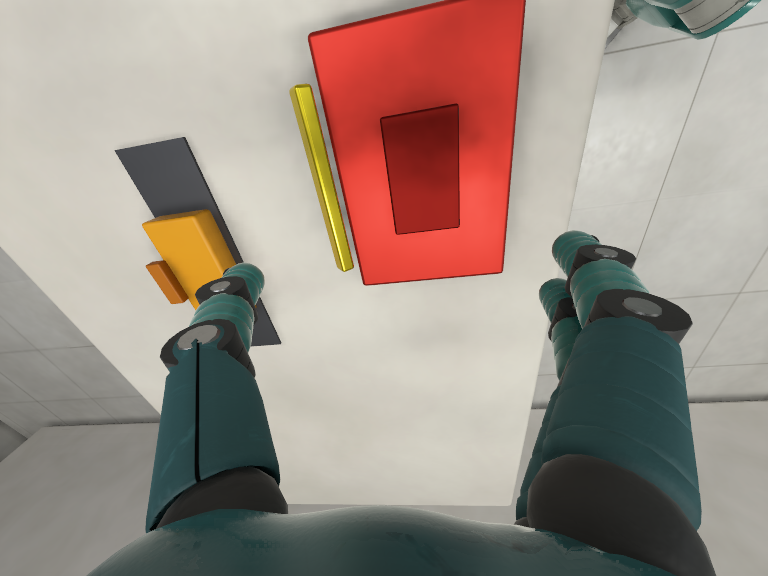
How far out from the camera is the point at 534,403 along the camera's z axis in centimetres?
176.2

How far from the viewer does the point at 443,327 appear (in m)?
0.381

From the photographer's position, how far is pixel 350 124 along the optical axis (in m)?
0.205

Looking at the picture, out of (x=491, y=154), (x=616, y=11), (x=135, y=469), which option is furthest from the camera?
(x=135, y=469)

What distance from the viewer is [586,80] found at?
0.755 ft

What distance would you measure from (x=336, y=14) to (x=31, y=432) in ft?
13.267

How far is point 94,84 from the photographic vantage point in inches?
9.99

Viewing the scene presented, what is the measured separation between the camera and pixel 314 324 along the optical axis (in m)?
0.393

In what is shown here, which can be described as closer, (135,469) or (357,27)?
(357,27)

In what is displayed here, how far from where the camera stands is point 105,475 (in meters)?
1.807

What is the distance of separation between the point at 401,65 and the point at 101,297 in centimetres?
49.6

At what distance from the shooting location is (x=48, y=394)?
6.746ft

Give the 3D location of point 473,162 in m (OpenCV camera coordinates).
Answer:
(0.070, -0.098, 0.212)

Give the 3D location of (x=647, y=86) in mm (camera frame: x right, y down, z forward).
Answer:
(868, -664, 891)

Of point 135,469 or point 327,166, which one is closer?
point 327,166

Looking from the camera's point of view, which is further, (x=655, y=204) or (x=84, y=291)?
(x=655, y=204)

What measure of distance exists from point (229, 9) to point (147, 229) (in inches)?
8.71

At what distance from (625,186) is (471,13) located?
1.272 metres

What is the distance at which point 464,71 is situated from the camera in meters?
0.183

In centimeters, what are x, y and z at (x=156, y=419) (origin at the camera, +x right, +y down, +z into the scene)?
(-180.5, 104.3, 214.7)

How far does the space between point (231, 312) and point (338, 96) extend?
18.0 centimetres

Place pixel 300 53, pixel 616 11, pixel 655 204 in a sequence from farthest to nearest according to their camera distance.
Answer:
pixel 655 204 → pixel 616 11 → pixel 300 53

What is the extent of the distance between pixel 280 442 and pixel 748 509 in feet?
6.753
